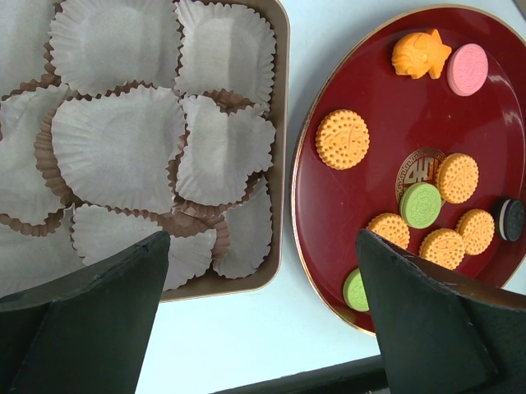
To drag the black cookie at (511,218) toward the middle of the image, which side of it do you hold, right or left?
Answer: left
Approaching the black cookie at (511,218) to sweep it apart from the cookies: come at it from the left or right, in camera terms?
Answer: left
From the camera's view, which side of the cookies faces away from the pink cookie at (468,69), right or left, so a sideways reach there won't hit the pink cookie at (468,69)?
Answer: left
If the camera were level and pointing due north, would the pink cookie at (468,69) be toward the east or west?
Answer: east
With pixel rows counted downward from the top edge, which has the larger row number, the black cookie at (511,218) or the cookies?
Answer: the black cookie
